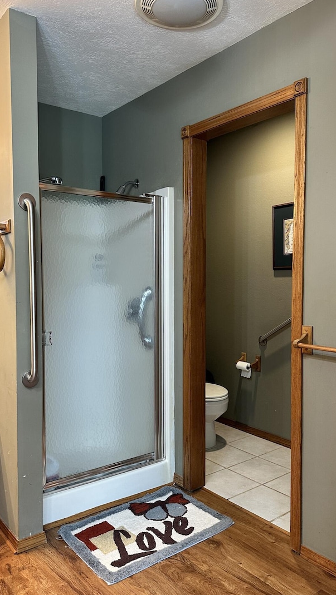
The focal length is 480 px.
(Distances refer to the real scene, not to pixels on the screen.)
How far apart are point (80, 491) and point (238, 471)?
108 centimetres

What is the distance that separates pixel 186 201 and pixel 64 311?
912mm

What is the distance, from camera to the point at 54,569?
6.74 ft

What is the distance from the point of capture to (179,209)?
2769 mm

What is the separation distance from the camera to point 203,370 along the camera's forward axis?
110 inches

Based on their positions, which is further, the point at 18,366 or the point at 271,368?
the point at 271,368

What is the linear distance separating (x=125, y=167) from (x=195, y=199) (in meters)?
0.74

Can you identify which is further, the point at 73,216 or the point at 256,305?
the point at 256,305

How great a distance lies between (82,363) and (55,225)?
2.40 feet

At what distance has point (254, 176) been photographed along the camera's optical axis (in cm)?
369

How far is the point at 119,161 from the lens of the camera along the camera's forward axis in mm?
3287

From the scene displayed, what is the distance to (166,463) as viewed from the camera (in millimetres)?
2848

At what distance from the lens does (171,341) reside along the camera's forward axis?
2847 mm

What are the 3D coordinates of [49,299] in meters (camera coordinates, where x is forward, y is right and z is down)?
(2.40, -0.59, 0.01)

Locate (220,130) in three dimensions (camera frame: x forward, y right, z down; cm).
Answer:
(257, 28, -89)

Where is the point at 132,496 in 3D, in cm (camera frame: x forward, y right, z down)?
(270, -20, 112)

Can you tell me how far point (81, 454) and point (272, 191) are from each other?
2276 mm

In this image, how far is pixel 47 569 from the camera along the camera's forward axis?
2.05m

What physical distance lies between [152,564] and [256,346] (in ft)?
6.51

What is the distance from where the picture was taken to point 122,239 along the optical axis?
2.68 meters

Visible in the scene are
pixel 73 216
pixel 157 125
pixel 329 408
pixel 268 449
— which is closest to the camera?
pixel 329 408

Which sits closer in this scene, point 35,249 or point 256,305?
point 35,249

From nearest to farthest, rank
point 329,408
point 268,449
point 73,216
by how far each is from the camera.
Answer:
1. point 329,408
2. point 73,216
3. point 268,449
